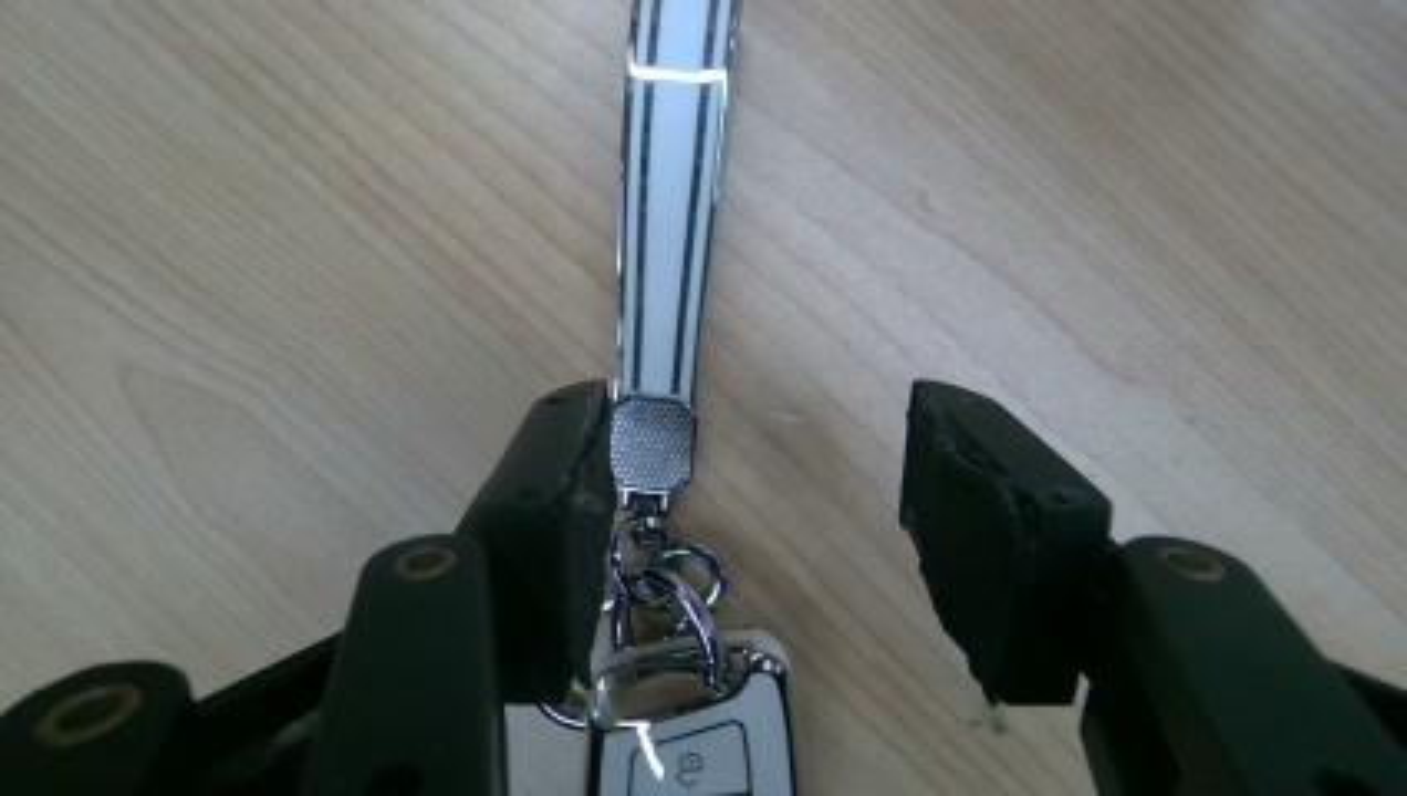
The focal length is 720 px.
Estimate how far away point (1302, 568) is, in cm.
13.7
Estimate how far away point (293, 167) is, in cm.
13.5
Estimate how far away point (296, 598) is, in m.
0.140
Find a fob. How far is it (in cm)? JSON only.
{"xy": [705, 744], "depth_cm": 12.0}
